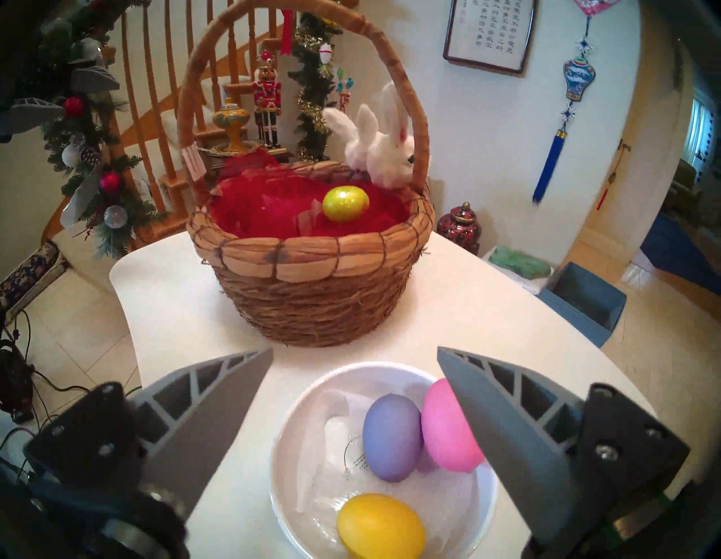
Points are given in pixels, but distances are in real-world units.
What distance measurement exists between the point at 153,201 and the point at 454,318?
4.680 feet

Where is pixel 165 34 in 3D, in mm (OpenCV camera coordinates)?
(-775, -986, 849)

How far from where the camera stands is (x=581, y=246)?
205.0 centimetres

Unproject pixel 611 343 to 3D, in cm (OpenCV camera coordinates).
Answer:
(144.1, 37.5, 130.5)

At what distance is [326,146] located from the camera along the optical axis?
1.311 metres

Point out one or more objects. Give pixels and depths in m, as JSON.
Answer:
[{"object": "pink egg", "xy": [441, 425], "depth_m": 0.149}, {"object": "purple egg", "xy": [392, 436], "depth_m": 0.162}, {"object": "yellow egg", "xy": [380, 525], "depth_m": 0.124}]

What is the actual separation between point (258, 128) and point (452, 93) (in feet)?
2.928

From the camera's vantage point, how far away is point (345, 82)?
1080mm

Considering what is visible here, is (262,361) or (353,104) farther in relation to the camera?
(353,104)

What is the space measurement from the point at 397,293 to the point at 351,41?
136.3 centimetres

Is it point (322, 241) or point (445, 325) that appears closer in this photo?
point (322, 241)

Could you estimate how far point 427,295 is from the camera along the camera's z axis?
345 millimetres

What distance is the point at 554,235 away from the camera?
47.34 inches

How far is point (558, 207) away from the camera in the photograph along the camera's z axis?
114.1 centimetres

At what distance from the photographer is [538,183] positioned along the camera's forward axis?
115.7 cm

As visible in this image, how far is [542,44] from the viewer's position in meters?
0.872

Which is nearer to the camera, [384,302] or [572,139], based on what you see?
[384,302]

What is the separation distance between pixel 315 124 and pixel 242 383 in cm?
124.9
